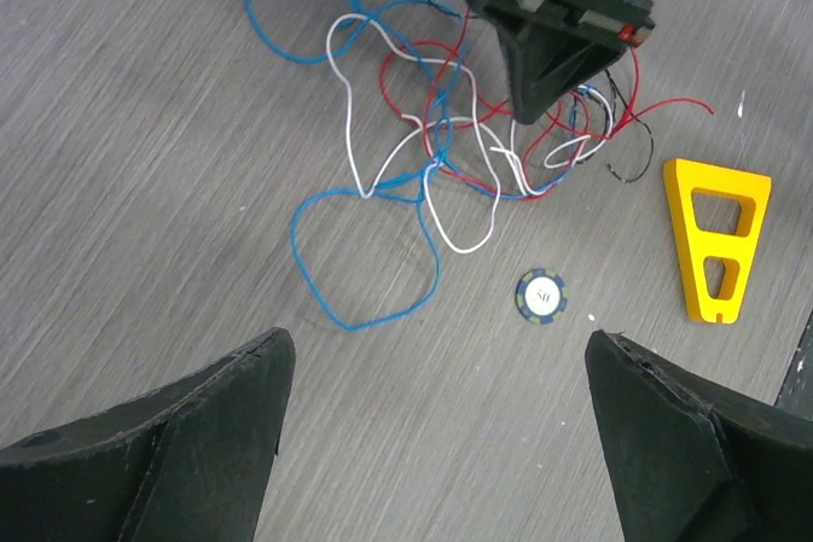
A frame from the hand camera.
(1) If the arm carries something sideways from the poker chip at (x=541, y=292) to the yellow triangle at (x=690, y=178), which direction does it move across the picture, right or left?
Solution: right
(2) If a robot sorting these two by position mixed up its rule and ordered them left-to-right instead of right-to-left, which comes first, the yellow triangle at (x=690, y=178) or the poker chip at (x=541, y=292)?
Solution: the poker chip
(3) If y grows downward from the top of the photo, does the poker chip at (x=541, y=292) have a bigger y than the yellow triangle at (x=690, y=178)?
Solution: yes
